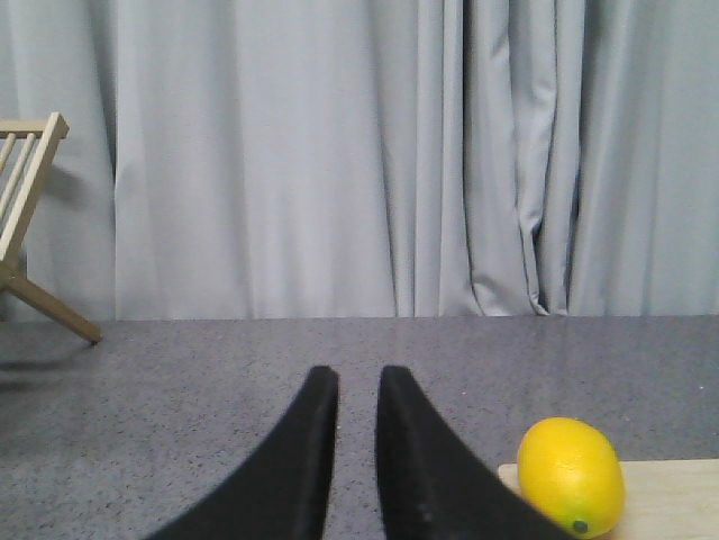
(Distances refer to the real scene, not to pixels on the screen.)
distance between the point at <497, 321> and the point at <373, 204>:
22.9 centimetres
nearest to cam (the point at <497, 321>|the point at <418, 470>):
The point at <418, 470>
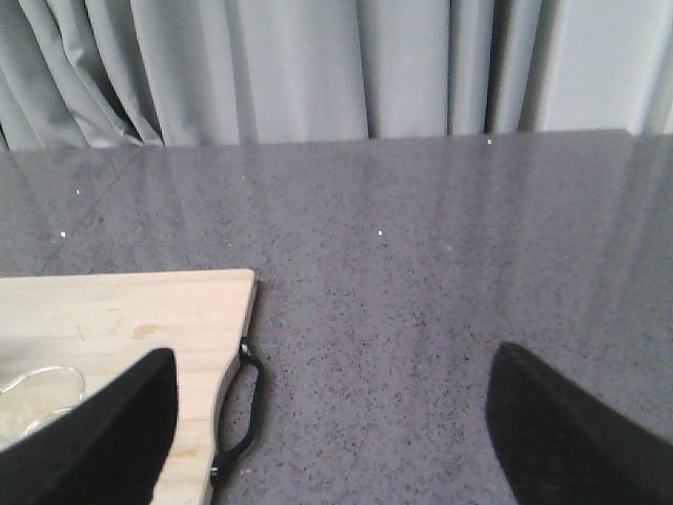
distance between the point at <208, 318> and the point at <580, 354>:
28.1 centimetres
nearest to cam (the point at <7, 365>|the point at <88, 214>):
The point at <7, 365>
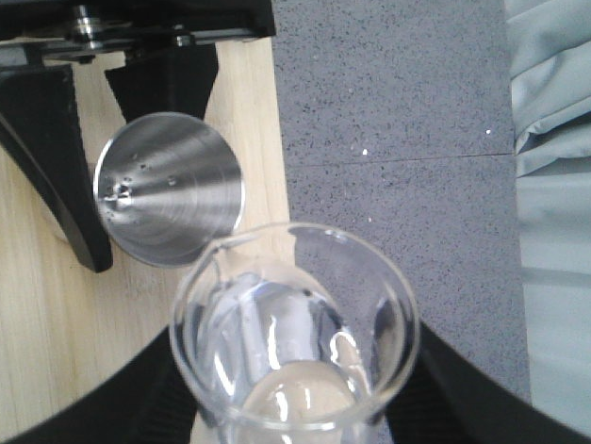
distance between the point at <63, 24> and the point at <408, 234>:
34.4 centimetres
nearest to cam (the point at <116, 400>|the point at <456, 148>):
The point at <116, 400>
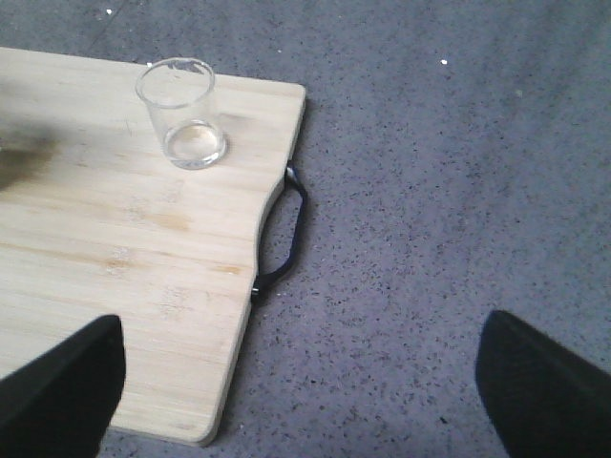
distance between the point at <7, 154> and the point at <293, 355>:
25.1 centimetres
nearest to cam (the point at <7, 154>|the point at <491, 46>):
The point at <7, 154>
